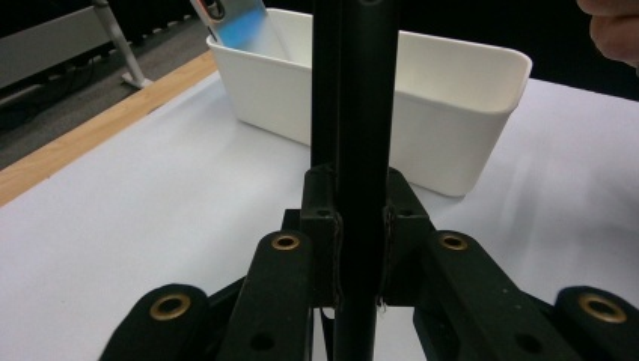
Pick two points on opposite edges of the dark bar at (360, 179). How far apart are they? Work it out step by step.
Physical span ≈ 1.2 cm
Opposite edges: (336, 179), (385, 181)
Apparent span = √((385 - 336)² + (181 - 179)²) = 49 px
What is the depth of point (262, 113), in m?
0.338
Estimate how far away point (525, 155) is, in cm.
31.5
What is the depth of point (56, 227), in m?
0.288
